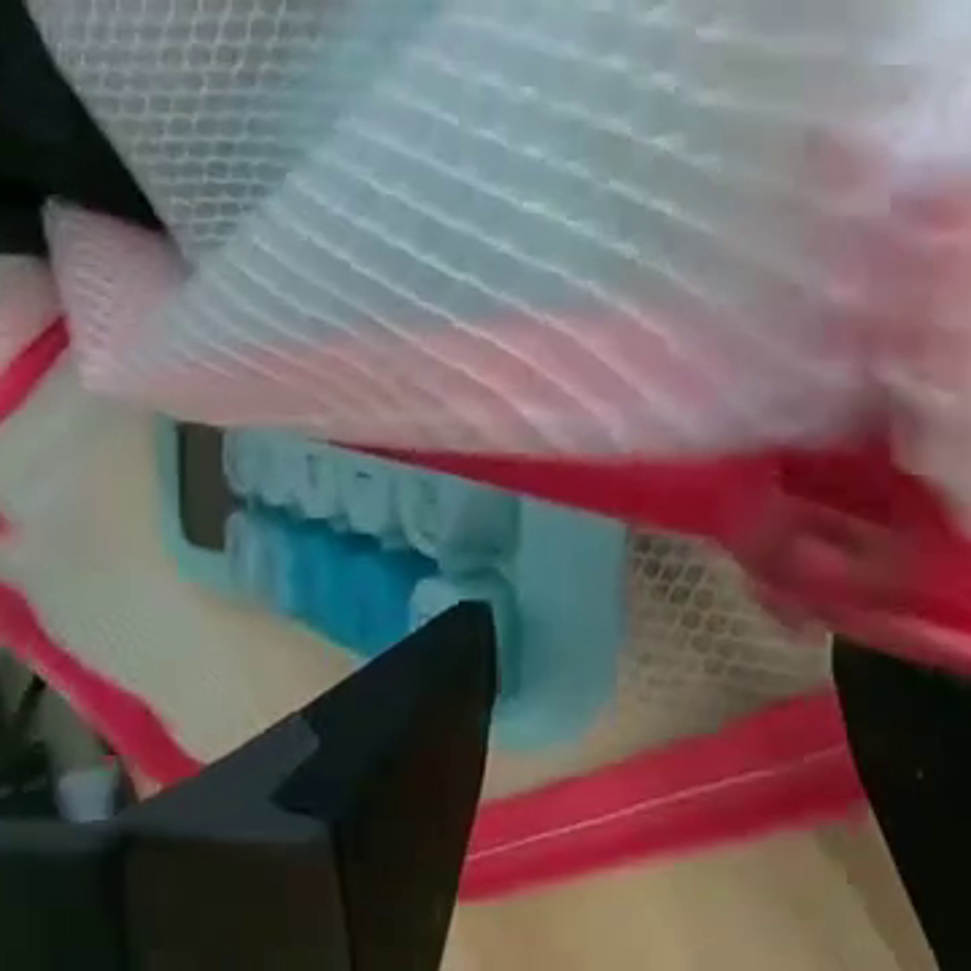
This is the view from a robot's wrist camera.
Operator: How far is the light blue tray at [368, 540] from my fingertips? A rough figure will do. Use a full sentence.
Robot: The Euclidean distance from the gripper fingertips to the light blue tray at [368, 540] is 7 centimetres.
